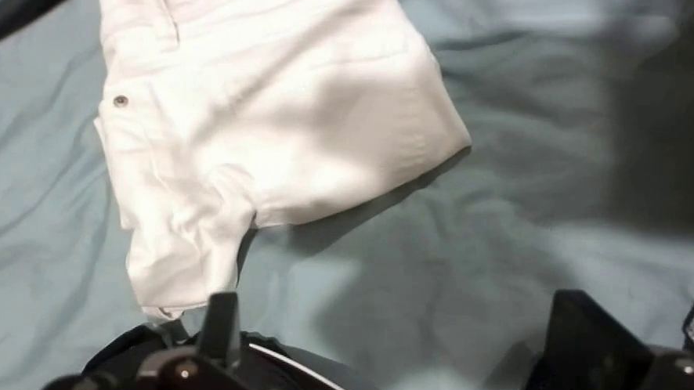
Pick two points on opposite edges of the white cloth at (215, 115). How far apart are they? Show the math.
Real size: about 22.6 cm
Edge pixels: (107, 162), (415, 29)
Apparent size = sqrt((415 - 107)^2 + (162 - 29)^2) = 335 px
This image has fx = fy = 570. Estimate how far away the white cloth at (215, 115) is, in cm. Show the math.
Distance = focal length * real size / apparent size = 570 * 22.6 / 335 = 38.5 cm
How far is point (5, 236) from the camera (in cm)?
50.5
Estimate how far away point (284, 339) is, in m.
0.444
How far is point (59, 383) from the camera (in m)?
0.107
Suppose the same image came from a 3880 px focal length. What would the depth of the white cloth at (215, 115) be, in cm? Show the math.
Distance = focal length * real size / apparent size = 3880 * 22.6 / 335 = 261.8 cm
